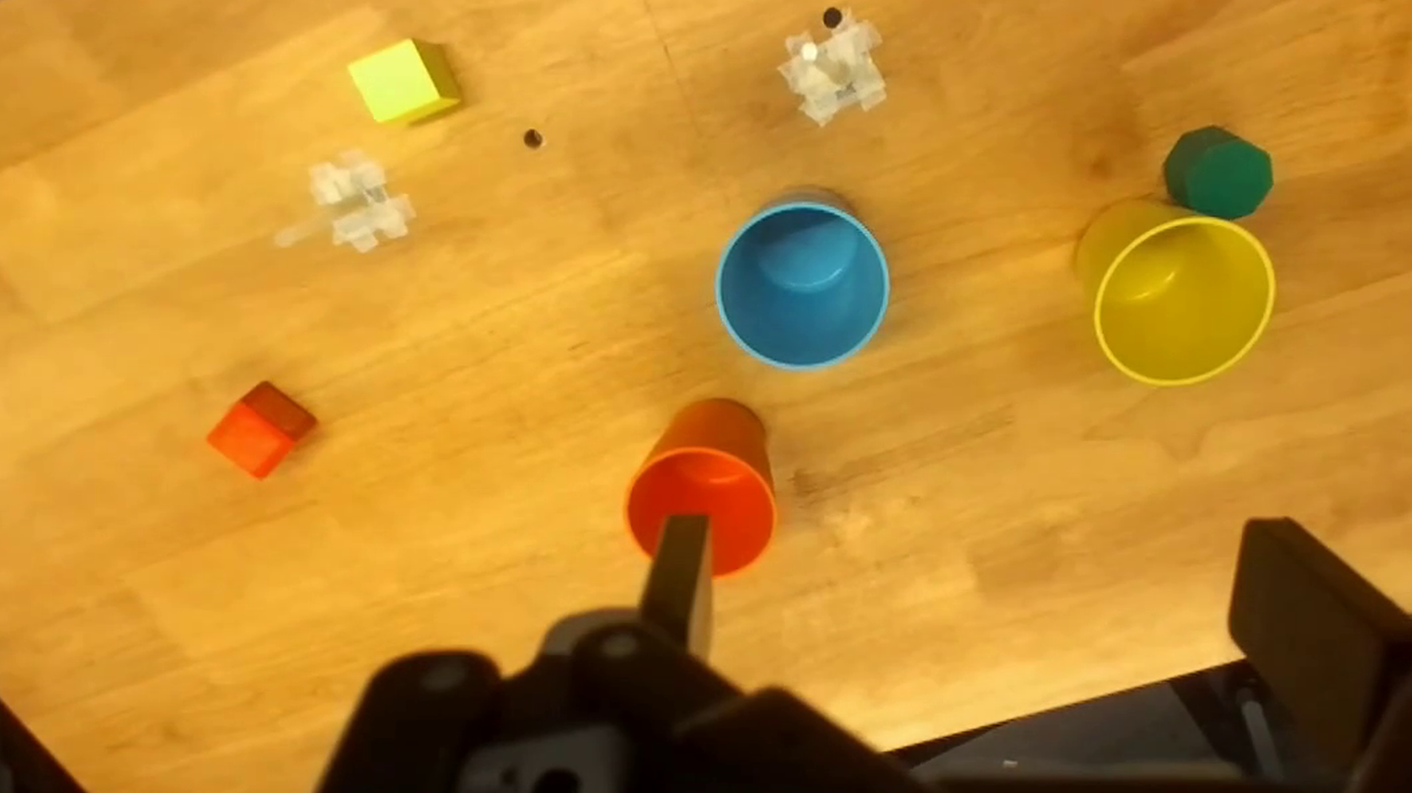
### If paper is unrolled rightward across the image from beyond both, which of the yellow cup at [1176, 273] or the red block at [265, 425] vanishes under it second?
the yellow cup

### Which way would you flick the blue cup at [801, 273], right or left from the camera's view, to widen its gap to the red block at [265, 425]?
right

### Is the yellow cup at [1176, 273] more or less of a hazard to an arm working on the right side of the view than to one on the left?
more

